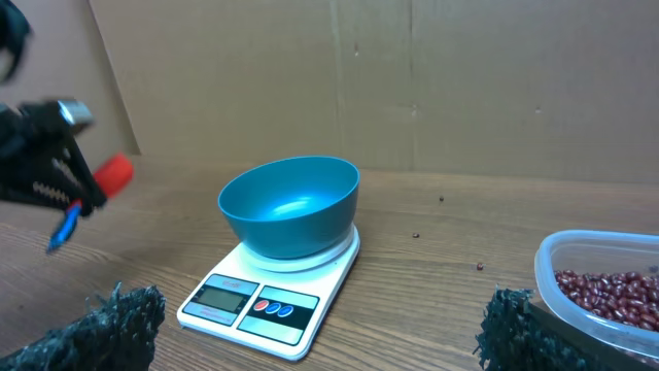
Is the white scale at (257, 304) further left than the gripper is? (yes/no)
Yes.
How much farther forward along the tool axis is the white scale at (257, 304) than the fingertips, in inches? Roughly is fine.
Estimated 7 inches.
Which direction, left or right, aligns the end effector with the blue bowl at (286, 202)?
It's left for the blue bowl at (286, 202).
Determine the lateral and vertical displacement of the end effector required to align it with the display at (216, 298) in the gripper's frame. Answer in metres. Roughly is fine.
To center the display at (216, 298) on the tool axis, the gripper moves 0.12 metres to the left and 0.19 metres down.
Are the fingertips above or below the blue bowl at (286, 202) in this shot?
In the shot, the fingertips are below the blue bowl at (286, 202).
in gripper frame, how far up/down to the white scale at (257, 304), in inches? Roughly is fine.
It's 7 inches down in the gripper's frame.
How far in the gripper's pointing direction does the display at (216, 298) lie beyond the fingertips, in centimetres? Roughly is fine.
Approx. 20 centimetres.
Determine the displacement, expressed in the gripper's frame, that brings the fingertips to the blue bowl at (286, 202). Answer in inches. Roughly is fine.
Shift 2 inches to the left, 6 inches down and 14 inches forward.
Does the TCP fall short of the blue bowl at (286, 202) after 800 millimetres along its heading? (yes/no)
No.
